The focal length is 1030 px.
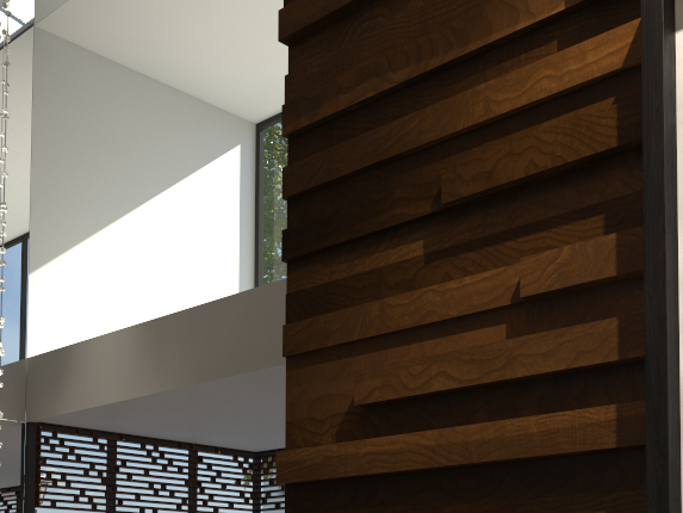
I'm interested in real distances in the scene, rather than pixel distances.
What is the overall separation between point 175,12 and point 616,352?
314 inches

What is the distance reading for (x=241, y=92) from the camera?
389 inches

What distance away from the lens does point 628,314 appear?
1144 millimetres

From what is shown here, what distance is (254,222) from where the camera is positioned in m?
10.1

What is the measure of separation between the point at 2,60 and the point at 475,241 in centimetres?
791

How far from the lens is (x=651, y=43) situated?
1143 mm

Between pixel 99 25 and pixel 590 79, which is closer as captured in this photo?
pixel 590 79

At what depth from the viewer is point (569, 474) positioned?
3.74ft

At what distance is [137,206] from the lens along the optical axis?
919 cm

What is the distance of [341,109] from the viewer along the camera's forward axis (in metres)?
1.54

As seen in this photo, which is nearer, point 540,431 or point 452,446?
point 540,431

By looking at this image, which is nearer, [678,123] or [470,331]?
[678,123]

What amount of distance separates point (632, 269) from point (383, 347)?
0.38 meters

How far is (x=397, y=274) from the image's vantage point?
4.59 ft

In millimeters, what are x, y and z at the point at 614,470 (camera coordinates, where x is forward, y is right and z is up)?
(1102, 299, -227)

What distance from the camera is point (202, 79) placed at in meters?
9.66

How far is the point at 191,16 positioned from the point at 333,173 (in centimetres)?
750

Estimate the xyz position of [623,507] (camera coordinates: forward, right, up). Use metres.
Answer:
(1.08, 0.31, -0.26)

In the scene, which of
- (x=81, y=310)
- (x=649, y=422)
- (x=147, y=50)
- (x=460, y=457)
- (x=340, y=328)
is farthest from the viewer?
(x=147, y=50)

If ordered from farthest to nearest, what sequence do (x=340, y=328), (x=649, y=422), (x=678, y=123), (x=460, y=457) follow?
(x=340, y=328) > (x=460, y=457) > (x=678, y=123) > (x=649, y=422)

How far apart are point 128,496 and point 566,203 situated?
7671 millimetres

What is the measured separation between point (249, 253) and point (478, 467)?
884cm

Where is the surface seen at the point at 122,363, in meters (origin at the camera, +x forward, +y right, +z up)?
(7.11, -1.50, -0.71)
